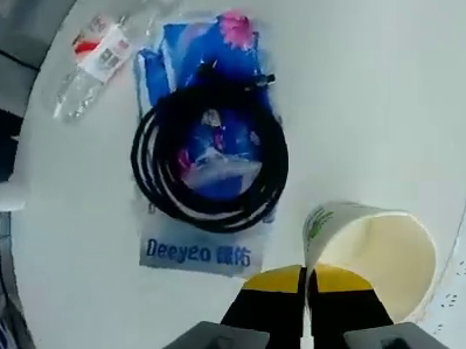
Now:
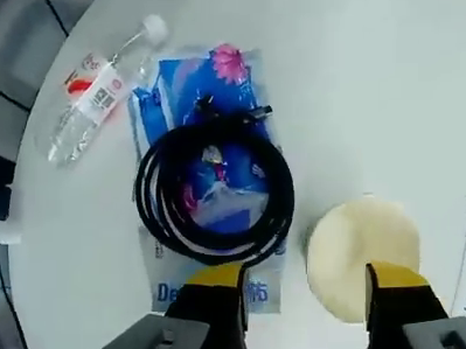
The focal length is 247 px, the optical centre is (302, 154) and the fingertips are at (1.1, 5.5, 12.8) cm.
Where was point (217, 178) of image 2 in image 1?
[213, 142]
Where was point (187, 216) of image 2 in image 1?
[179, 178]
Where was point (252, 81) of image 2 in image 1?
[259, 49]
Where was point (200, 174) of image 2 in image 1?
[196, 137]
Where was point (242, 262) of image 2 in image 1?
[230, 226]
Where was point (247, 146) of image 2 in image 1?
[246, 112]
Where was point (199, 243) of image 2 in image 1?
[188, 205]
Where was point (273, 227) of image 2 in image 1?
[264, 195]
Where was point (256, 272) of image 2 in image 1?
[242, 238]
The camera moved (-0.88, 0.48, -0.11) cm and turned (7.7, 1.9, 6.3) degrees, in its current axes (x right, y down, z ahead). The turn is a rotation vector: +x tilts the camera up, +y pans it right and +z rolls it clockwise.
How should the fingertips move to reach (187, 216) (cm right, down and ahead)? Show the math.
Match in image 1: (179, 178)
Lens distortion: large, but it has little effect on this depth
Without the rotation = (179, 178) rotated by (-7.7, -1.9, -6.3) degrees = (171, 227)
Parallax in x = 171 - 187 = -16 px
Pixels from centre = 171 - 302 = -131 px
Depth = (focal length * move right - pixels from centre * move ahead) / parallax = (247 * (-0.88) - (-131) * (-0.11)) / (-16) = (-217.36 - 14.41) / (-16) = -231.77 / (-16) = 14.5 cm
Right of the camera ≈ -7.5 cm
Down from the camera ≈ 4.0 cm
Offset = (right, down, depth) - fingertips = (-7.5, 4.0, 14.5) - (1.1, 5.5, 12.8) = (-8.6, -1.5, 1.7) cm
Would closing now pinch that exact spot? no
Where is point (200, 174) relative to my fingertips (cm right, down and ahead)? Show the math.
Match in image 1: (196, 137)
Lens distortion: small
Without the rotation = (196, 137) rotated by (-7.7, -1.9, -6.3) degrees = (186, 183)
Parallax in x = 186 - 200 = -14 px
Pixels from centre = 186 - 302 = -116 px
Depth = (focal length * move right - pixels from centre * move ahead) / parallax = (247 * (-0.88) - (-116) * (-0.11)) / (-14) = (-217.36 - 12.76) / (-14) = -230.12 / (-14) = 16.4 cm
Right of the camera ≈ -7.2 cm
Down from the camera ≈ 1.4 cm
Offset = (right, down, depth) - fingertips = (-7.2, 1.4, 16.4) - (1.1, 5.5, 12.8) = (-8.3, -4.1, 3.6) cm
Would closing now pinch that exact spot? no
